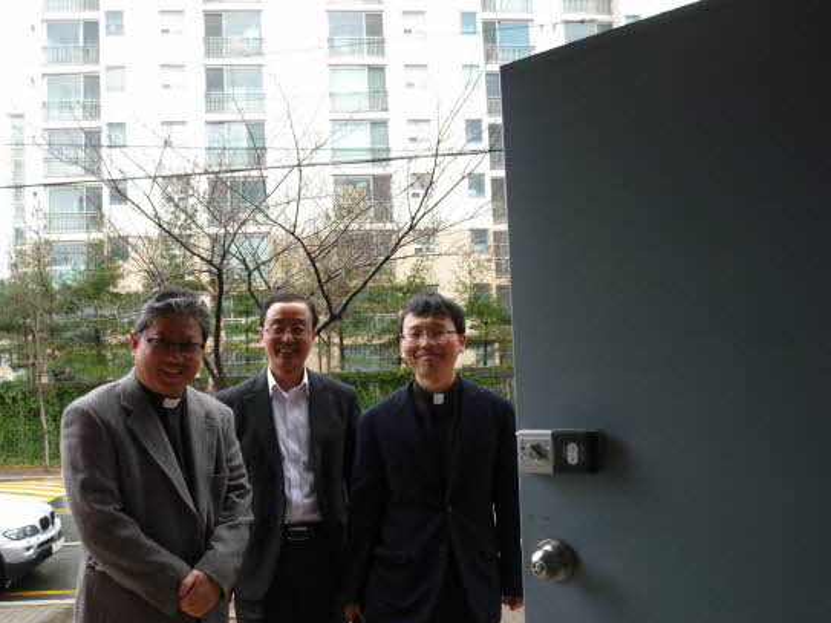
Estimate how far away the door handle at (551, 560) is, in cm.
116.5
